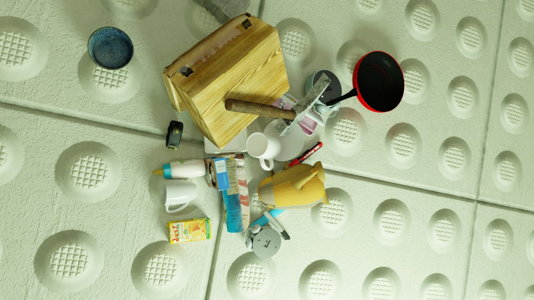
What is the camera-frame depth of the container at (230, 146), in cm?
113.5
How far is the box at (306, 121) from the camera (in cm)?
119.0
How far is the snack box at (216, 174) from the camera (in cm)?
107.4
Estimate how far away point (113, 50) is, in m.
1.000
